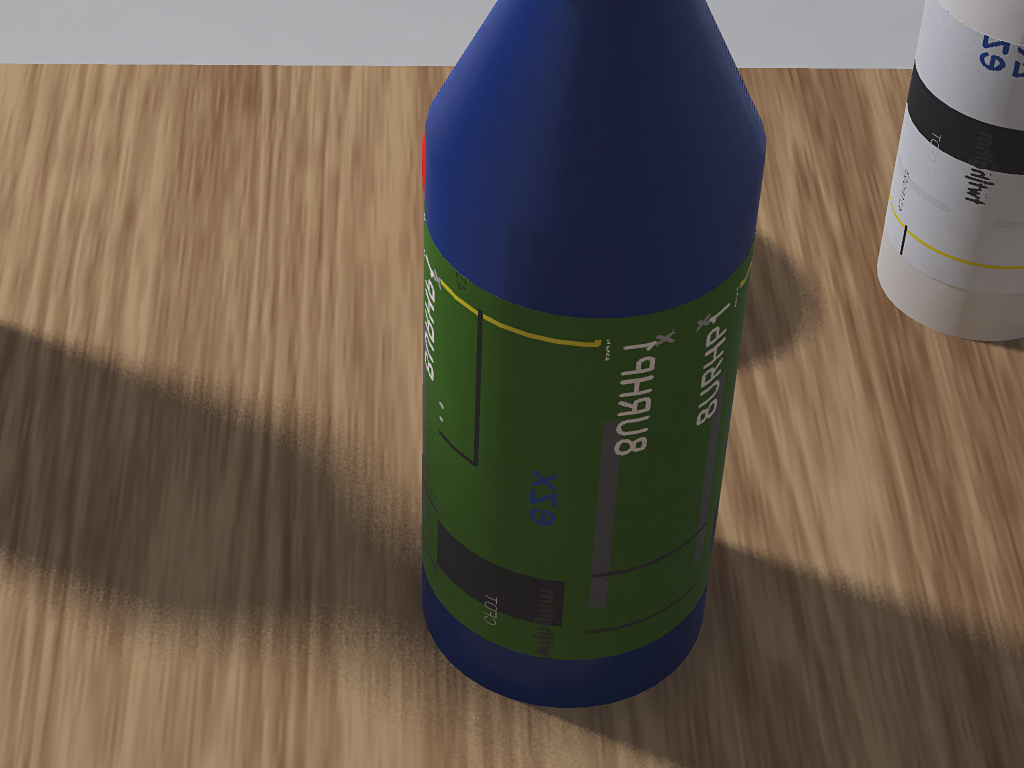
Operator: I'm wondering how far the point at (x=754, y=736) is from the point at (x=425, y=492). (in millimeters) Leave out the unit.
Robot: 82
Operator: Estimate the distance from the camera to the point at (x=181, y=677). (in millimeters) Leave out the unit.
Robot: 453
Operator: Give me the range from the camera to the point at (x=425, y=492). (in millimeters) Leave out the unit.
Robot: 442
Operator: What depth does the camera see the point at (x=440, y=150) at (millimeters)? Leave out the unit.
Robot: 381
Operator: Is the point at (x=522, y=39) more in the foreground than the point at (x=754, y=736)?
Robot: Yes.
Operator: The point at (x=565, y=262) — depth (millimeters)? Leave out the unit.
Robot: 373
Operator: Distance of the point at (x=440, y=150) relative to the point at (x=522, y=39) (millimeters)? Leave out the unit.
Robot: 27
